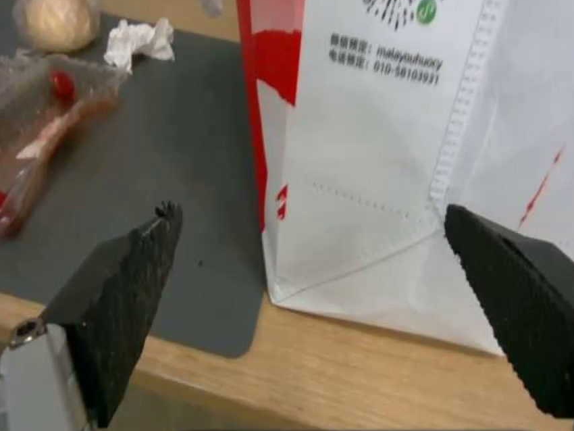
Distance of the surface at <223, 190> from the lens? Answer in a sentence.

The depth at the surface at <223, 190> is 13.8 inches.

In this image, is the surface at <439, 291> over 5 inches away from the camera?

Yes.

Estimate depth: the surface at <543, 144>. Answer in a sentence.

Looking through the camera, the surface at <543, 144> is about 6.7 inches away.

